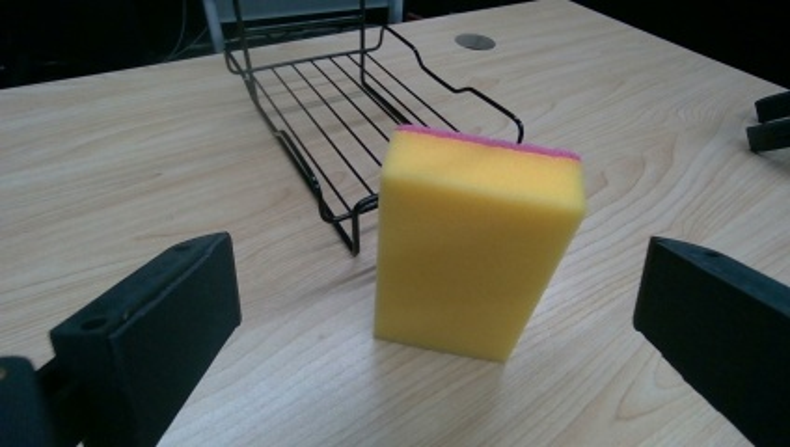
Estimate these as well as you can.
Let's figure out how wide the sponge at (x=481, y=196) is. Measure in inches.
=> approximately 2.7 inches
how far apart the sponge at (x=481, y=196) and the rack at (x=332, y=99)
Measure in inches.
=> approximately 10.8 inches
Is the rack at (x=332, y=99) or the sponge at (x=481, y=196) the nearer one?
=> the sponge
